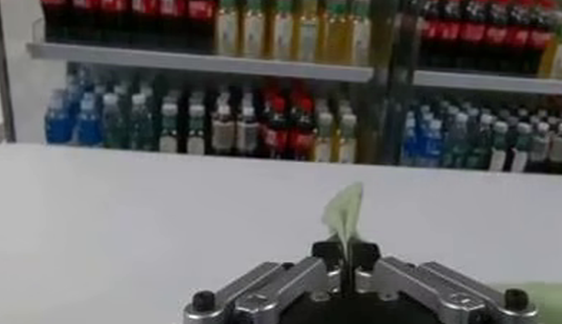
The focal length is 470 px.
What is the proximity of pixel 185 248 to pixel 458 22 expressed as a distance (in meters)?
1.184

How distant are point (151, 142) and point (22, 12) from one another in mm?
455

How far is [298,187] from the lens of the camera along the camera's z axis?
457 millimetres

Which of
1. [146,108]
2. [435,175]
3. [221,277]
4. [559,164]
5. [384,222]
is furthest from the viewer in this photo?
[559,164]

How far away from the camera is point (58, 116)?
4.274ft

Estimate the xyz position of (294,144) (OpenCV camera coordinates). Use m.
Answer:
(0.042, -0.053, 1.380)

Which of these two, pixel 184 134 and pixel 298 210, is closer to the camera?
pixel 298 210

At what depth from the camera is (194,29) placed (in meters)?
1.260

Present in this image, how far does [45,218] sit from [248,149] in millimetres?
988

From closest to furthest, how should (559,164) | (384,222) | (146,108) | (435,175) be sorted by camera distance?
1. (384,222)
2. (435,175)
3. (146,108)
4. (559,164)

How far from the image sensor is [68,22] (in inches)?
48.49

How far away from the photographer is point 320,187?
0.460m

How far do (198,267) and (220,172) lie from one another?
0.485 ft

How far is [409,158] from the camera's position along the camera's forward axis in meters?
1.415

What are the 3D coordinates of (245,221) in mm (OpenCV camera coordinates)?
(-28, 48, 395)

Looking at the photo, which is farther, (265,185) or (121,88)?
(121,88)

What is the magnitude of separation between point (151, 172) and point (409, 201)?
9.76 inches

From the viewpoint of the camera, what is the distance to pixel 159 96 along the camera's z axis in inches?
55.48

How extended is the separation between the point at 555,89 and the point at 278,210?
4.151 feet

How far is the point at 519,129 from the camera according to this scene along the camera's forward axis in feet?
4.631

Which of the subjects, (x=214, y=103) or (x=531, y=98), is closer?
(x=214, y=103)

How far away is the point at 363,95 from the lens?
140.0 cm

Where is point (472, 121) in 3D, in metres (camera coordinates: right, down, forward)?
(0.590, -0.126, 1.411)
